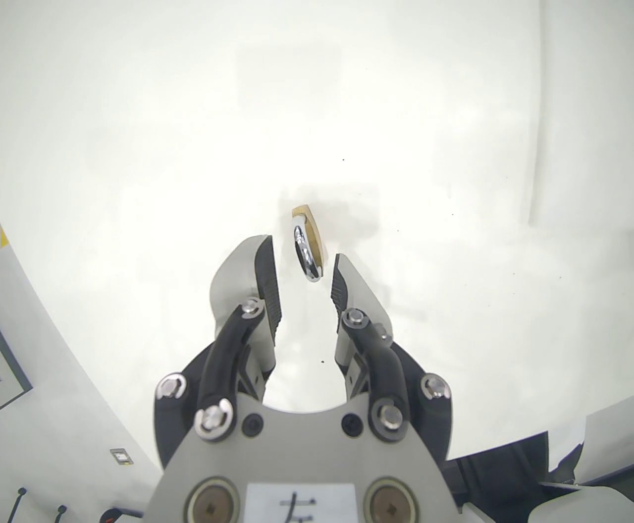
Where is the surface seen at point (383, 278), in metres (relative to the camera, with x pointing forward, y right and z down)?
(0.176, 0.056, 0.013)

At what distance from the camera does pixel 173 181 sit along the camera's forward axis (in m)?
0.17

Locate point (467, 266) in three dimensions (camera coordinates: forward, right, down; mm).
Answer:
(169, 116, 3)

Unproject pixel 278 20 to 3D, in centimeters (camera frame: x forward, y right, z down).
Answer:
(13.6, -1.8, -14.7)

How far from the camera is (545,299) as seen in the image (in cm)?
17.1

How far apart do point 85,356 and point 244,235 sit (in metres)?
0.21

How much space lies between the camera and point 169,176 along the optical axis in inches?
6.57

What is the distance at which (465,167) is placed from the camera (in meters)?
0.15

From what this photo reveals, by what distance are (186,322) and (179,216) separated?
9.1cm

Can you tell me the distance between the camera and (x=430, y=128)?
14.7cm

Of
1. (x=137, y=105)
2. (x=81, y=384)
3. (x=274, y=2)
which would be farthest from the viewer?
(x=81, y=384)

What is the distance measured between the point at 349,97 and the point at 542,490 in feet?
3.07

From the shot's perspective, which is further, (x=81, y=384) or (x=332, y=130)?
(x=81, y=384)

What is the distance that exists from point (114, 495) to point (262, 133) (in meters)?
2.24

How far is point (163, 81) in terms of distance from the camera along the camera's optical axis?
149 mm

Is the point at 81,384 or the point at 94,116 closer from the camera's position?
the point at 94,116

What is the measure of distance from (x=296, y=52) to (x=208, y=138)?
0.08 meters

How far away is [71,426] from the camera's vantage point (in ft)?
3.69

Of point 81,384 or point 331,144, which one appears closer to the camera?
point 331,144

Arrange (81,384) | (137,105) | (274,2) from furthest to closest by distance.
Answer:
(81,384)
(137,105)
(274,2)

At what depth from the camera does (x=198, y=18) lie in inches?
5.42

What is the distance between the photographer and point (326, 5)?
0.13 metres

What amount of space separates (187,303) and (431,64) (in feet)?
0.79
